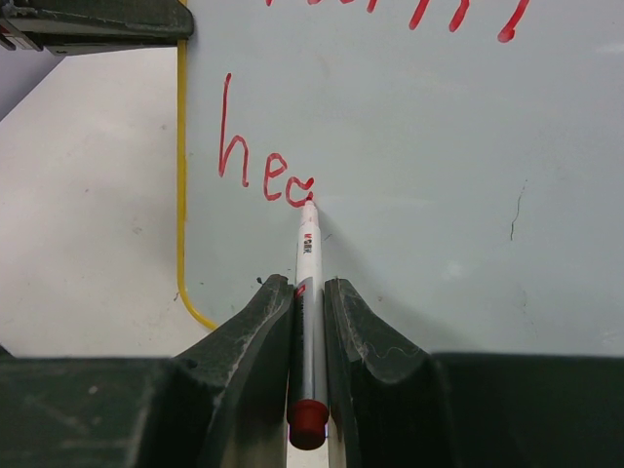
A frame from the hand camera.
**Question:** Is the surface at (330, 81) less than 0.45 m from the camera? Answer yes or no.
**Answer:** Yes.

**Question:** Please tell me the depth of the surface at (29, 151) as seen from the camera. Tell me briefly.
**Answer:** Roughly 0.465 m.

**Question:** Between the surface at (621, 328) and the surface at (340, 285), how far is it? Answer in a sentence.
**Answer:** They're about 0.110 m apart.

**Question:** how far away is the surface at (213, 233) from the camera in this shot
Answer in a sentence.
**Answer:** Its depth is about 0.263 m.

